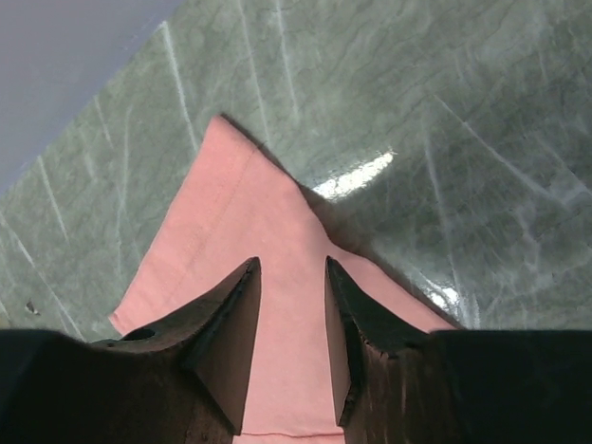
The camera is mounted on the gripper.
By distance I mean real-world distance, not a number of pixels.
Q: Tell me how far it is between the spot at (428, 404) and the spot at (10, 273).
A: ~40.1 centimeters
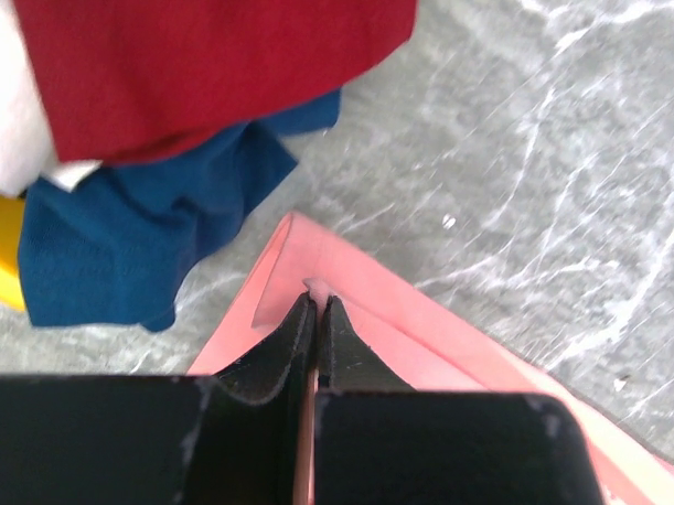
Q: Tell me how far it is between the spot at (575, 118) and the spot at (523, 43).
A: ~5.3 centimeters
